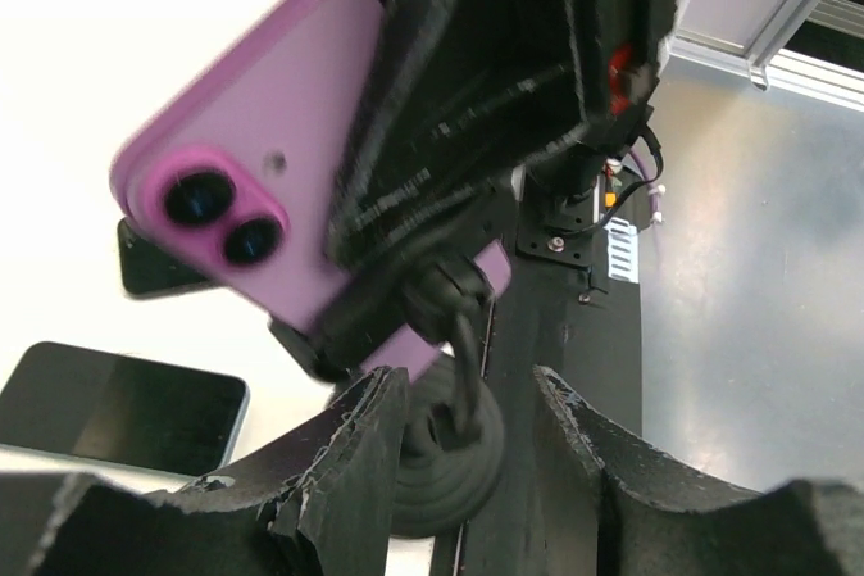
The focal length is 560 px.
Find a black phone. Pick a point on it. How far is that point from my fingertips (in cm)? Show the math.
Where the fingertips would meet: pixel (465, 380), depth ≈ 14.9 cm
Black phone: pixel (91, 404), depth ≈ 35.4 cm
Ahead = object depth − fingertip depth = 35.4 − 14.9 = 20.5 cm
Right of the fingertips ≈ -24.3 cm
Down from the fingertips ≈ 4.1 cm
Distance = √(ahead² + right² + down²) = √(20.5² + (-24.3)² + 4.1²) = 32.1 cm
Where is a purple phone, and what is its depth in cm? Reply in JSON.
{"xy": [224, 169], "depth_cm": 11.4}
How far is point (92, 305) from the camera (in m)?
0.39
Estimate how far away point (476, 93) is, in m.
0.14
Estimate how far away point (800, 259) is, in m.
0.57
